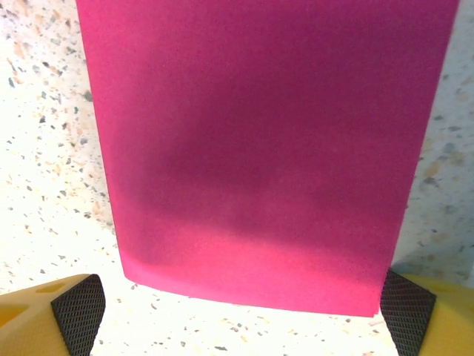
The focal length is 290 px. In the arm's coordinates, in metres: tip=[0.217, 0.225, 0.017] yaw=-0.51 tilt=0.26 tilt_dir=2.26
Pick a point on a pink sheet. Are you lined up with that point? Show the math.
Pink sheet: at (262, 122)
Where the gripper would land: (248, 271)
Gap right in the image ~ 0.004 m
Gap up in the image ~ 0.052 m
Image right, in the arm's axes = (cos(yaw), sin(yaw)) = (cos(-0.51), sin(-0.51)) = (0.873, -0.488)
Image up, in the arm's axes = (-sin(yaw), cos(yaw)) = (0.488, 0.873)
Move = gap right * image right + gap up * image up = 0.004 * (0.873, -0.488) + 0.052 * (0.488, 0.873) = (0.029, 0.043) m
New position = tip + move = (0.217, 0.225) + (0.029, 0.043) = (0.246, 0.268) m
Distance to move = sqrt(0.029**2 + 0.043**2) = 0.052 m
Lined up (within 0.02 m)? 0.052 >= 0.02, so no
